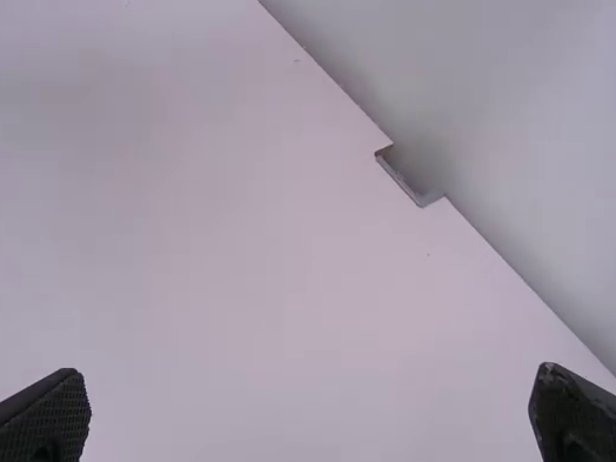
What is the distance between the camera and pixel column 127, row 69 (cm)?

about 37.9 centimetres

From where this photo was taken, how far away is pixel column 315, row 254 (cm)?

about 32.8 centimetres

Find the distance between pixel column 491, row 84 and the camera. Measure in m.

about 0.348 metres

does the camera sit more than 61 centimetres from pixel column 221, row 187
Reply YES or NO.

NO

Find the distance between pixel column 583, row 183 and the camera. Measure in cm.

about 32.2 centimetres

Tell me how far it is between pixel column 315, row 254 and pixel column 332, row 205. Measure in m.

about 0.049 metres

